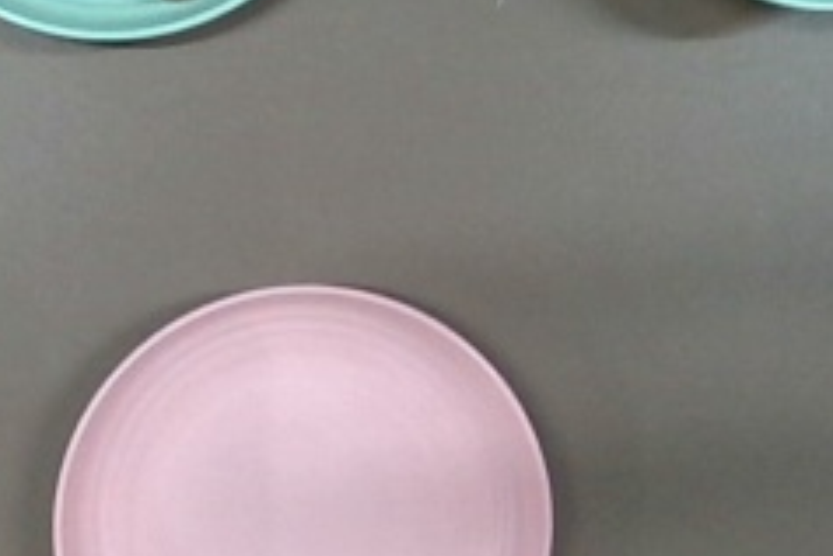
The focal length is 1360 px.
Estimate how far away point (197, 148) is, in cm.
53.6
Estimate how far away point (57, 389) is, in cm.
55.0
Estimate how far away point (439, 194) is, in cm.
54.1
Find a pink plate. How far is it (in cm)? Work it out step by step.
Pixel: (306, 484)
Edge pixels: (57, 526), (551, 526)
Apparent span = 551 − 57 = 494 px
Physical span ≈ 19.9 cm
Distance from the camera = focal length × physical span ÷ apparent span = 1360 × 19.9 ÷ 494 = 54.8 cm
